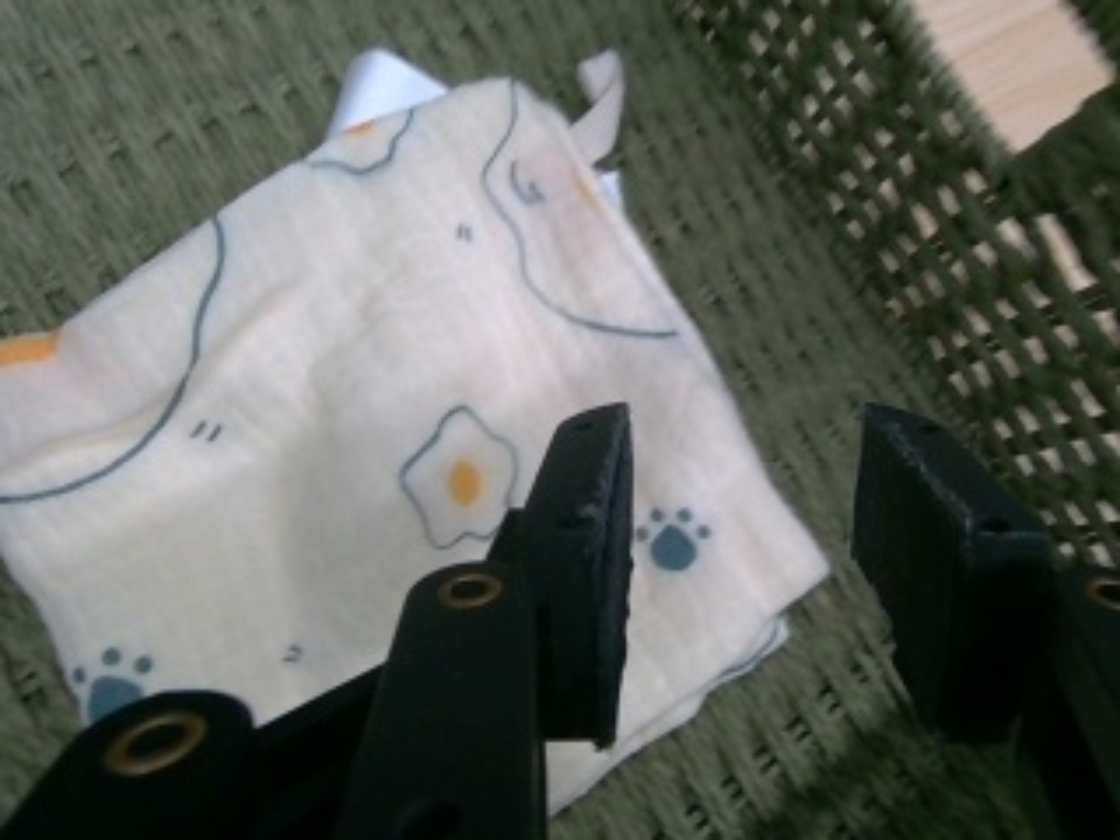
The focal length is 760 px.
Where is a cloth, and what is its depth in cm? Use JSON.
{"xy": [253, 446], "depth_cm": 15.9}
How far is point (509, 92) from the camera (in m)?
0.182
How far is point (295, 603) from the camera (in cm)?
15.7
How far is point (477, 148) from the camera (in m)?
0.178
